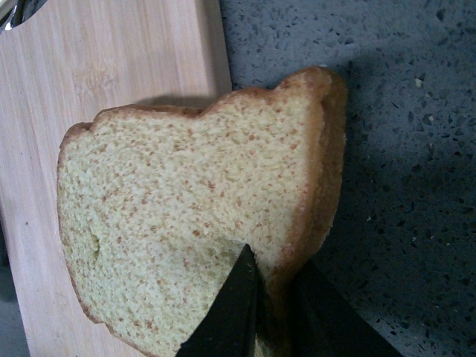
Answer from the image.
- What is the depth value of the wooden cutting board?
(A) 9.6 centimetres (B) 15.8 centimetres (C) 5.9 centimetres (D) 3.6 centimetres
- (B)
